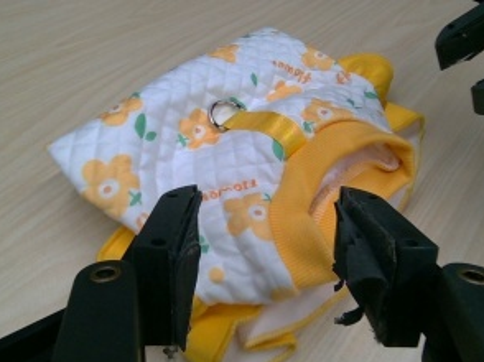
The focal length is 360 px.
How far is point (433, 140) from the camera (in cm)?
26.5
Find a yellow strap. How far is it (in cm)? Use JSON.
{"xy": [270, 124], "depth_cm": 19.4}
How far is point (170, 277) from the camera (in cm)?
7.1
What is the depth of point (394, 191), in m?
0.21
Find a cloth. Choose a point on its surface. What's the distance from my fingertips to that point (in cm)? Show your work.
Where the fingertips would meet: pixel (269, 221), depth: about 11.4 cm
Cloth: pixel (311, 142), depth: about 19.2 cm
Ahead = object depth - fingertip depth = 19.2 - 11.4 = 7.8 cm
Right of the fingertips: about 3.0 cm
Down from the fingertips: about -3.7 cm
Total distance = sqrt(ahead^2 + right^2 + down^2) = sqrt(7.8^2 + 3.0^2 + (-3.7)^2) = 9.1 cm
